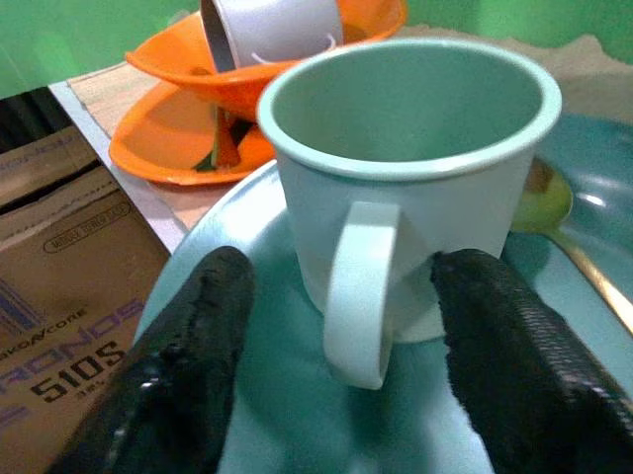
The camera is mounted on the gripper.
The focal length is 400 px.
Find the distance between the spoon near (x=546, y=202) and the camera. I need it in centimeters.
around 15.7 centimeters

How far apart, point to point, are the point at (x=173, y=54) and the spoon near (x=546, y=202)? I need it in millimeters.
around 258 millimeters

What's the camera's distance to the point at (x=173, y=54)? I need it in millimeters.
around 284 millimeters

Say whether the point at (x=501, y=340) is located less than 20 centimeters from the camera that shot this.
yes

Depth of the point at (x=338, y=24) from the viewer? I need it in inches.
around 9.7 inches

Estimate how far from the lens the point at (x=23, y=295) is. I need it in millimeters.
around 551 millimeters

